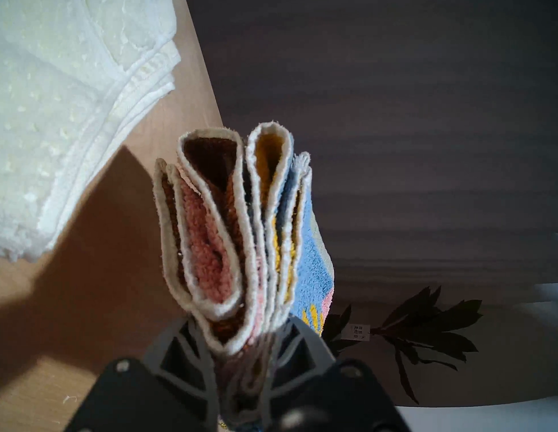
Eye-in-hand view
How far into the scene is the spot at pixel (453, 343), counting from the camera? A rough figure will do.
109 centimeters
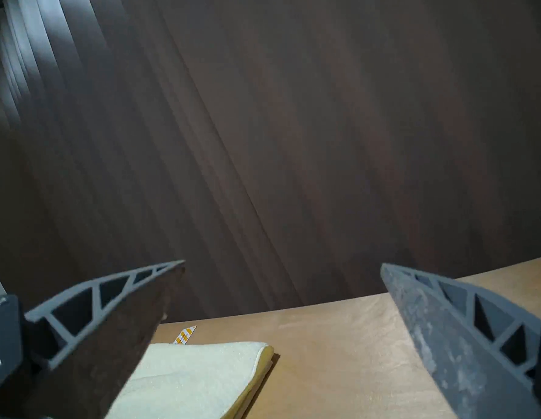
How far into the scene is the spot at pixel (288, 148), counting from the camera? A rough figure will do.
98 centimeters
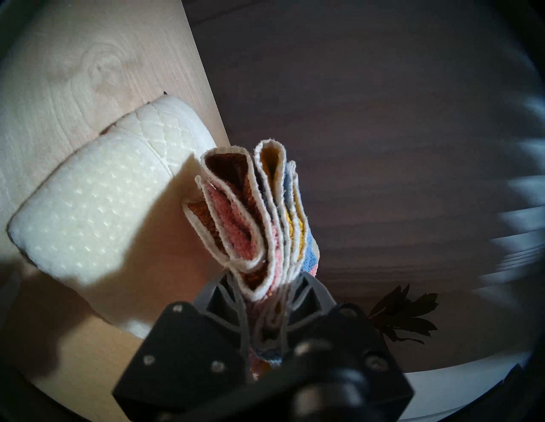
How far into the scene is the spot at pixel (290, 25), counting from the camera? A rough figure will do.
63 centimeters
